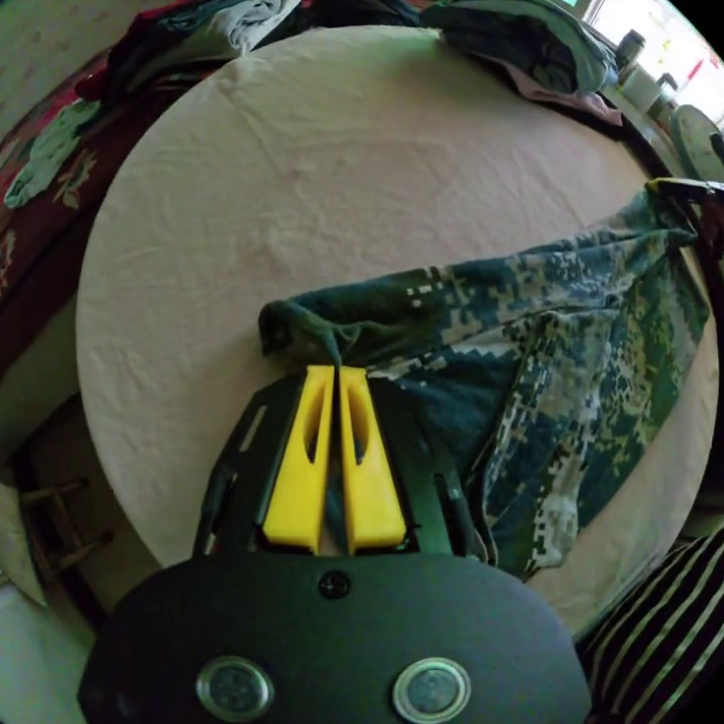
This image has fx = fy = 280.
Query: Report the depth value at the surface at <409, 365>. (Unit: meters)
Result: The camera is separated from the surface at <409, 365> by 0.21 m.
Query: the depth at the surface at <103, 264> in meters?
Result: The estimated depth of the surface at <103, 264> from the camera is 0.20 m.
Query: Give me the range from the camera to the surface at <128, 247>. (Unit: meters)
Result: The camera sees the surface at <128, 247> at a depth of 0.20 m.
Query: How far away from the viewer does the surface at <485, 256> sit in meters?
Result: The depth at the surface at <485, 256> is 0.23 m.
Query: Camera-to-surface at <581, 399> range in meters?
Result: Along the camera's viewing axis, the surface at <581, 399> is 0.21 m out.
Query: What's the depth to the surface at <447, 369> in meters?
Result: From where the picture was taken, the surface at <447, 369> is about 0.21 m away.
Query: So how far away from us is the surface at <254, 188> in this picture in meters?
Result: Relative to the camera, the surface at <254, 188> sits at a depth of 0.22 m.
